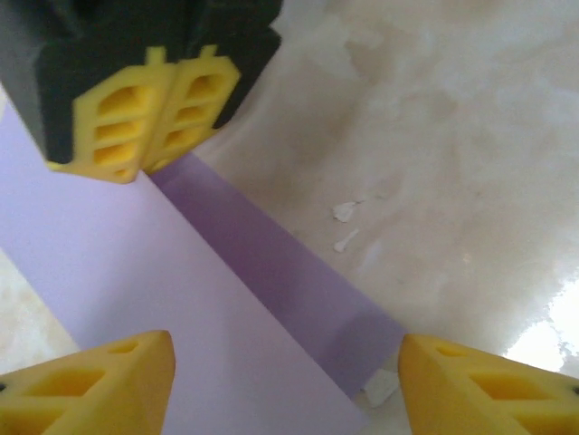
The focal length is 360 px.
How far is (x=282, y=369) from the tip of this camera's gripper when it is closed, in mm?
30

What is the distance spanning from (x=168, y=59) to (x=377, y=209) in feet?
0.261

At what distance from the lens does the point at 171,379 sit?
0.093 m

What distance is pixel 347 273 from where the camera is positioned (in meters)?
0.121

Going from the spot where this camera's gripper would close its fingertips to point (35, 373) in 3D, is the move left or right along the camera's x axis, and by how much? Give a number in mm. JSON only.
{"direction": "left", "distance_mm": 49}

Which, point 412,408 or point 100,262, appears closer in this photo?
point 412,408

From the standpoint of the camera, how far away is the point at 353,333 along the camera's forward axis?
0.119 meters

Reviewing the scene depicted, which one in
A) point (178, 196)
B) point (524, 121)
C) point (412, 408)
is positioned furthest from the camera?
point (178, 196)

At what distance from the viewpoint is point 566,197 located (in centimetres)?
10.2

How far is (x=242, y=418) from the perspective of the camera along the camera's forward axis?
0.123 metres

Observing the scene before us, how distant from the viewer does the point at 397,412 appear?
0.367 feet

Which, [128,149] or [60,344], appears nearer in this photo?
[128,149]

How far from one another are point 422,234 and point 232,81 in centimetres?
7.4

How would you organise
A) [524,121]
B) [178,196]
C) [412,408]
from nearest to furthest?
1. [412,408]
2. [524,121]
3. [178,196]

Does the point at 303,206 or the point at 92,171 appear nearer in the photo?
the point at 92,171

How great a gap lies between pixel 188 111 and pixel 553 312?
11.5 centimetres

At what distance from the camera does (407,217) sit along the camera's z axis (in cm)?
11.6

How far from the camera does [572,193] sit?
0.333 ft

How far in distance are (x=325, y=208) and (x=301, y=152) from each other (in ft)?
0.074

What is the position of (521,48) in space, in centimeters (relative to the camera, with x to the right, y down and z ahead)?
(7.4, -5.3, 10.9)

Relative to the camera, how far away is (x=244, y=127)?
0.455 ft

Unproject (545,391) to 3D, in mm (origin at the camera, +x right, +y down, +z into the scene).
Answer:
(47, 31, 63)

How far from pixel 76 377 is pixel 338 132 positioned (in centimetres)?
10.3

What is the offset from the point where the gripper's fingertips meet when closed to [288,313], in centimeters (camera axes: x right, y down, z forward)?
(0.1, -0.1, 3.3)

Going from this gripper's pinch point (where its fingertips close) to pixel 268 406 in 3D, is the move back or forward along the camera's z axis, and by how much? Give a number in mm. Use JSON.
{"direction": "forward", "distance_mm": 27}

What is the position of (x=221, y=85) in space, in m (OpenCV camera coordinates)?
(-0.015, -0.032, 0.085)

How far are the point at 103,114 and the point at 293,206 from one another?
72 mm
